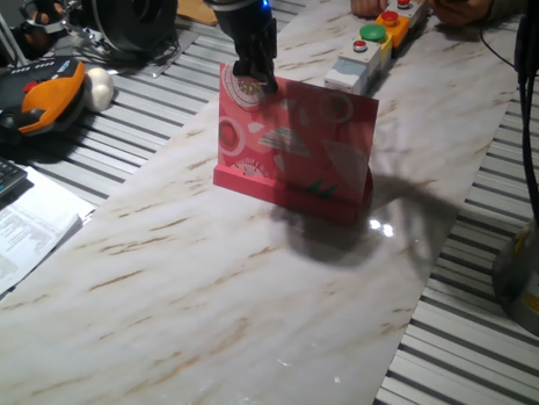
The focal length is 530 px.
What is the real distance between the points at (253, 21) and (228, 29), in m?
0.037
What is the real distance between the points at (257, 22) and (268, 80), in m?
0.118
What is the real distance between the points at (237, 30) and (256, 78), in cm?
7.6
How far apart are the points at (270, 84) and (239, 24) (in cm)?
13.0
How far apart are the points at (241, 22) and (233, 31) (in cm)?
2.1
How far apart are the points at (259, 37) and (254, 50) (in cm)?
2.3
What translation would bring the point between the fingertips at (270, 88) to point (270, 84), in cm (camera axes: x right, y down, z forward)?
0.3, -0.2, -2.3
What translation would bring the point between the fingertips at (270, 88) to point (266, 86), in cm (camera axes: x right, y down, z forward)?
-0.4, 0.2, -2.7
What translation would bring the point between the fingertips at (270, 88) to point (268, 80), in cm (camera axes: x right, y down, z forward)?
0.0, -0.7, -2.9
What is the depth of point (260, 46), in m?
0.751
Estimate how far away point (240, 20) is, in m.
0.700
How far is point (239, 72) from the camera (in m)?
0.741
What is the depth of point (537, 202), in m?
0.723
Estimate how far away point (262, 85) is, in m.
0.817
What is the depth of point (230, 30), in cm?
71.8
